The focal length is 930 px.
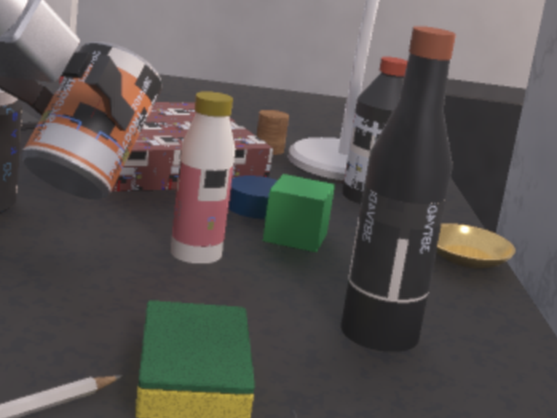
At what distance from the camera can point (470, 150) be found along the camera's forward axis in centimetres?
207.3

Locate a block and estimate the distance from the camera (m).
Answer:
(299, 212), 0.824 m

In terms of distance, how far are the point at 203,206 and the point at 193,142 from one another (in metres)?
0.053

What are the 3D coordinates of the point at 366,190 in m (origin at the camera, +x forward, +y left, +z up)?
(0.658, -0.062, 0.013)

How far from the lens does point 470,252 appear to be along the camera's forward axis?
34.24 inches

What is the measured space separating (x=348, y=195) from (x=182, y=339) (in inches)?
16.21

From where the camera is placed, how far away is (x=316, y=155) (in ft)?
3.455

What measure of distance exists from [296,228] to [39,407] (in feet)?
1.086

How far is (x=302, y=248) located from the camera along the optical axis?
83.4 centimetres

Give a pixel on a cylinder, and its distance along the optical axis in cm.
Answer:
[273,130], 108.6 cm

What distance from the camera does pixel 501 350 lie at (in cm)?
70.1

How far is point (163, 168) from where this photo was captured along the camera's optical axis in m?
0.924

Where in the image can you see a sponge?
[195, 364]

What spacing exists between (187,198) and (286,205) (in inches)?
4.05

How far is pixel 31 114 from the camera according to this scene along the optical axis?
112.0cm

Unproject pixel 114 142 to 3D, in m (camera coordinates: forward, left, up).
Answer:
(0.726, 0.127, 0.052)

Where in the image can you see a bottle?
(205, 181)

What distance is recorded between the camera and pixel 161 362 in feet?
1.875
